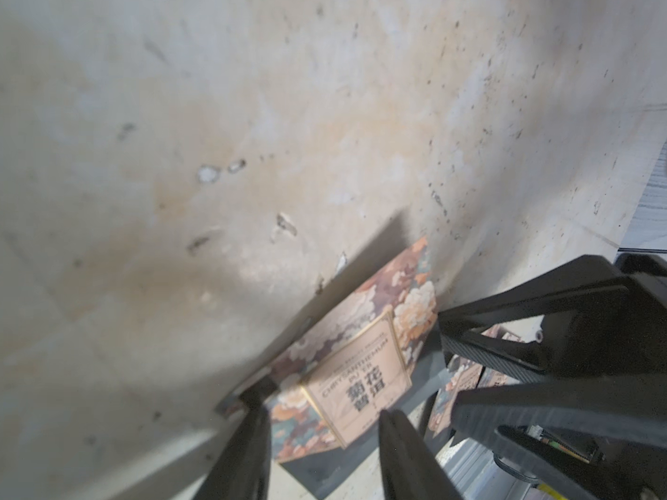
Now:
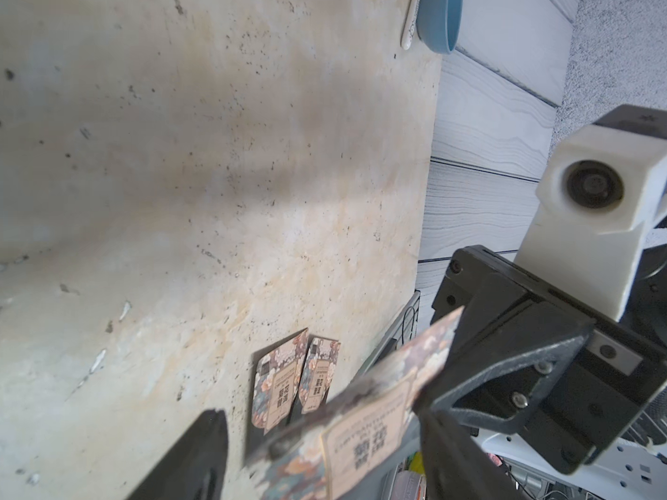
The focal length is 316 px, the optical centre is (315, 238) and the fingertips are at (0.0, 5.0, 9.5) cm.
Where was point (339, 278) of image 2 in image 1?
[548, 257]
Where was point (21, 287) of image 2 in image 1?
[233, 213]
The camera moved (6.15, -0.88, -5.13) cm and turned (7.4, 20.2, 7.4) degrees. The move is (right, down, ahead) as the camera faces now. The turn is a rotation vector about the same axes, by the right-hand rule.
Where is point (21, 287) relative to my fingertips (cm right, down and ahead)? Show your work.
Match in image 1: (233, 213)
Lens distortion: small
Corrected for the turn = (233, 213) rotated by (-7.4, -20.2, -7.4) degrees = (96, 274)
Shift in x = 96 - 21 = 75 px
Pixels from centre = 96 - 315 = -219 px
Depth = (focal length * move right - pixels from centre * move ahead) / shift = (316 * 6.15 - (-219) * (-5.13)) / 75 = (1943.4 - 1123.47) / 75 = 819.93 / 75 = 10.9 cm
Right of the camera ≈ -10.2 cm
Down from the camera ≈ 1.5 cm
From the fingertips = (right, down, depth) - fingertips = (-10.2, 1.5, 10.9) - (0.0, 5.0, 9.5) = (-10.2, -3.5, 1.4) cm
Between the fingers? no
